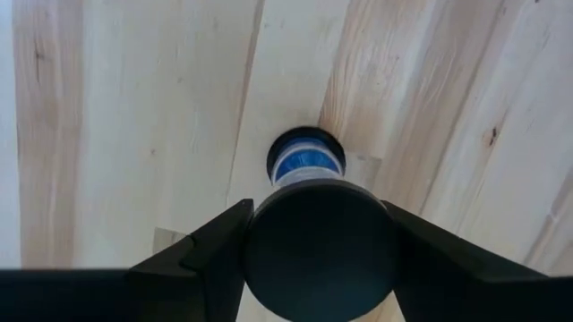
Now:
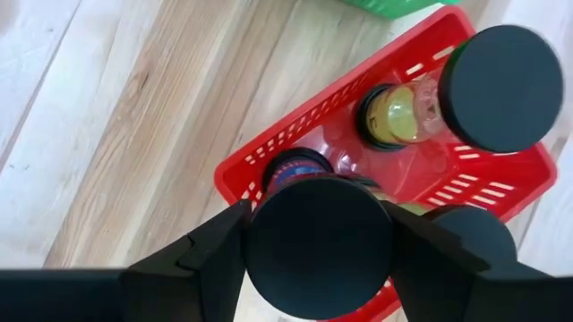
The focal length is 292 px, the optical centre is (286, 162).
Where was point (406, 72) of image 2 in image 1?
out of view
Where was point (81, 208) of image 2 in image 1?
[345, 62]
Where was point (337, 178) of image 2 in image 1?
moved
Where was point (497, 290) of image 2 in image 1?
on the gripper
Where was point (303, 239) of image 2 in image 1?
moved
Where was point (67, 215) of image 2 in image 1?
[332, 72]
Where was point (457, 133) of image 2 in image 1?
out of view
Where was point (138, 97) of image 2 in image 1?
out of view
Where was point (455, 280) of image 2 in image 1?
on the gripper
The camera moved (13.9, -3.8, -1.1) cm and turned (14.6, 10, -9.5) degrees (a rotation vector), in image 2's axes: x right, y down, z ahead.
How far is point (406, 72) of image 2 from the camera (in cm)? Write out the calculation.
Match in image 1: out of view, so can't triangulate
Depth ≈ 19.4 cm
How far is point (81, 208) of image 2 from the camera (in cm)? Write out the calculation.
Match in image 1: (345, 62)
Lens distortion: small
Without the rotation = (345, 62) rotated by (-14.6, -10, 9.5) degrees = (300, 147)
Parallax in x = 300 - 81 = 219 px
Pixels from centre = 300 - 286 = 14 px
Depth = (focal length × move right - pixels from centre × move ahead) / parallax = (292 × 13.9 - 14 × (-1.1)) / 219 = (4058.8 - (-15.4)) / 219 = 4074.2 / 219 = 18.6 cm
